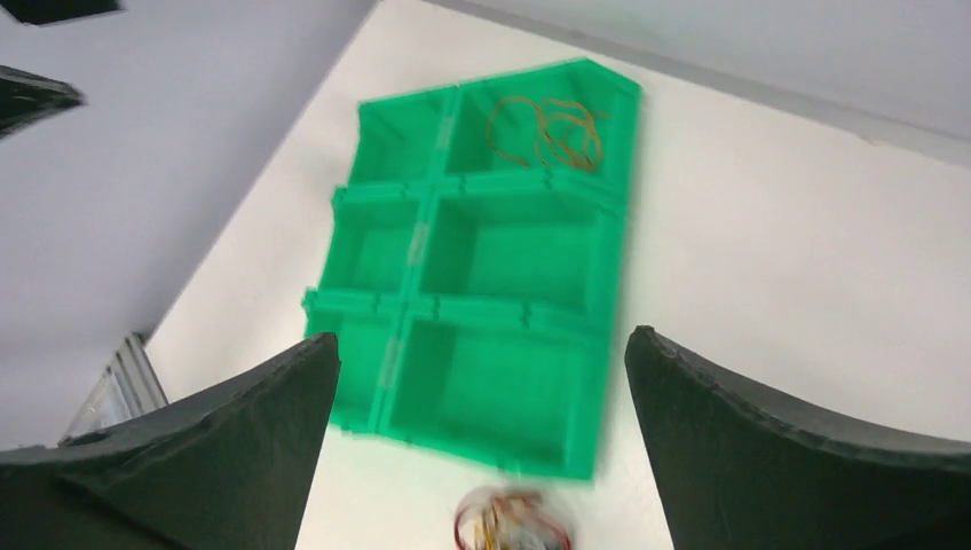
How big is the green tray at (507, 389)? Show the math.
Real size: about 35.1 cm
Edge pixels: (443, 450), (486, 81)
Apparent size = sqrt((486 - 443)^2 + (450 - 81)^2) = 371 px
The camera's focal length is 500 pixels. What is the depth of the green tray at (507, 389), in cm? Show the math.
Distance from the camera = focal length * real size / apparent size = 500 * 35.1 / 371 = 47.3 cm
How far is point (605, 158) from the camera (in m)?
0.44
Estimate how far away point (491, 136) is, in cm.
54.5
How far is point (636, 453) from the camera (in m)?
0.40
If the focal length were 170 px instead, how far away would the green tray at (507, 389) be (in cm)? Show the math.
Distance from the camera = focal length * real size / apparent size = 170 * 35.1 / 371 = 16.1 cm
